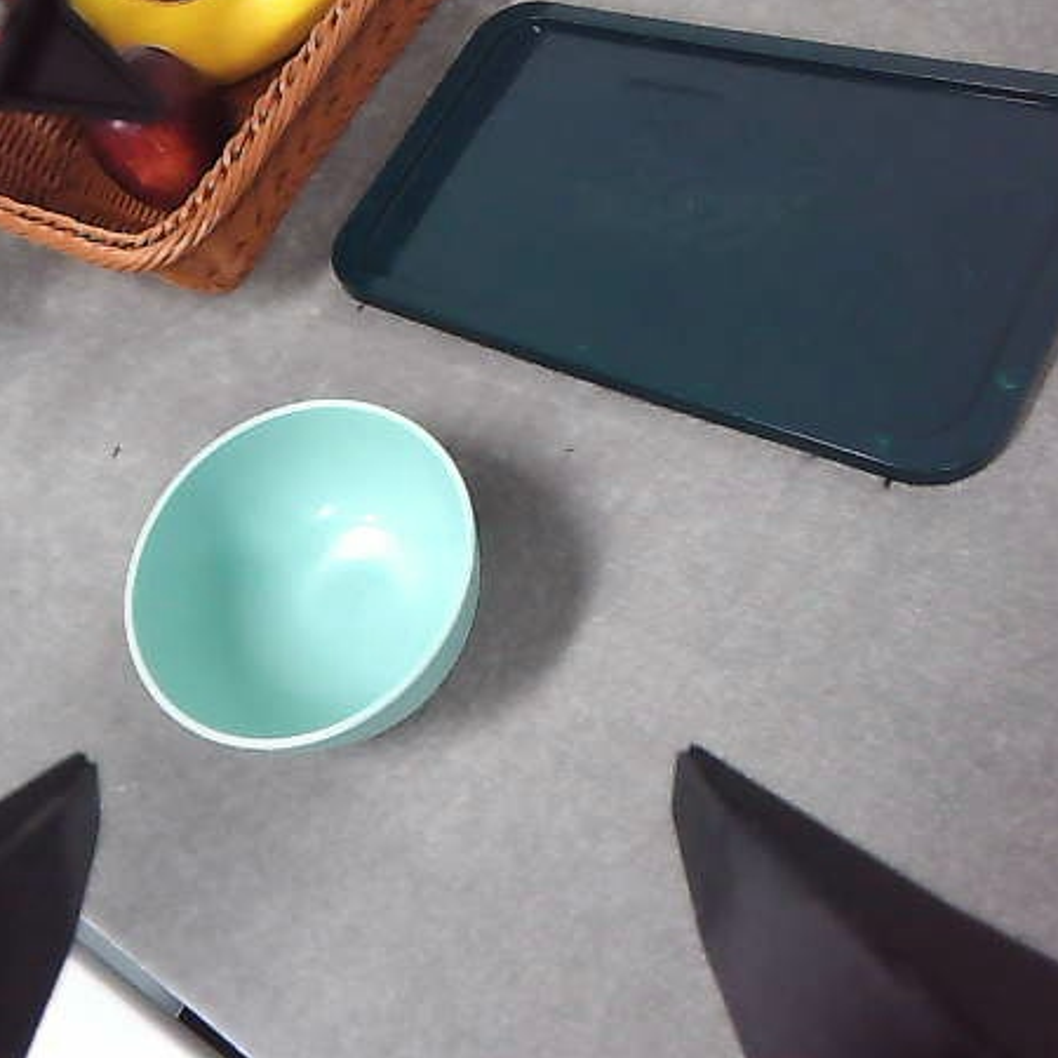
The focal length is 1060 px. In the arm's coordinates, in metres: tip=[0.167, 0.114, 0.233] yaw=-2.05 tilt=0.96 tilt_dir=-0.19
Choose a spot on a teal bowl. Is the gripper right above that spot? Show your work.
Teal bowl: pixel (299, 574)
Going straight down, the gripper lands at: (673, 1003)
Offset right in the image ≈ -0.111 m
Offset up in the image ≈ 0.144 m
Image right, in the arm's axes = (cos(yaw), sin(yaw)) = (cos(-2.05), sin(-2.05)) = (-0.461, -0.887)
Image up, in the arm's axes = (-sin(yaw), cos(yaw)) = (0.887, -0.461)
Move = offset right · image right + offset up · image up = -0.111 · (-0.461, -0.887) + 0.144 · (0.887, -0.461) = (0.179, 0.032) m
Target = tip + move = (0.167, 0.114) + (0.179, 0.032) = (0.346, 0.146) m
Distance to move = √(0.179² + 0.032²) = 0.182 m
Lined up (within 0.02 m)? 0.182 ≥ 0.02, so no
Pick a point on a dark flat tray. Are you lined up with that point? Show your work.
Dark flat tray: pixel (741, 222)
Going straight down, the gripper lands at: (673, 1003)
Offset right in the image ≈ 0.061 m
Offset up in the image ≈ 0.260 m
Image right, in the arm's axes = (cos(yaw), sin(yaw)) = (cos(-2.05), sin(-2.05)) = (-0.461, -0.887)
Image up, in the arm's axes = (-sin(yaw), cos(yaw)) = (0.887, -0.461)
Move = offset right · image right + offset up · image up = 0.061 · (-0.461, -0.887) + 0.260 · (0.887, -0.461) = (0.202, -0.174) m
Target = tip + move = (0.167, 0.114) + (0.202, -0.174) = (0.369, -0.060) m
Distance to move = √(0.202² + (-0.174)²) = 0.267 m
Lined up (within 0.02 m)? 0.267 ≥ 0.02, so no
